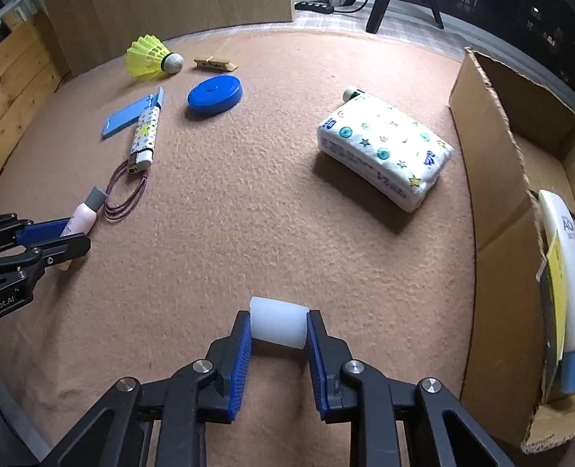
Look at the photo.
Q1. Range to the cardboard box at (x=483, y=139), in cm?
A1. 12.0 cm

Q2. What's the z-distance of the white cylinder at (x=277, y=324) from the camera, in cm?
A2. 11.4 cm

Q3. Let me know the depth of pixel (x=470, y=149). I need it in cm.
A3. 14.3 cm

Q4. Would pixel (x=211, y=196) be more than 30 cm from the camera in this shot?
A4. no

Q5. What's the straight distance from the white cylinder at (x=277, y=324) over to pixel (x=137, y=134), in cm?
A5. 20.2 cm

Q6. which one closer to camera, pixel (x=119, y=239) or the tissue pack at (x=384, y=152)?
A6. the tissue pack at (x=384, y=152)

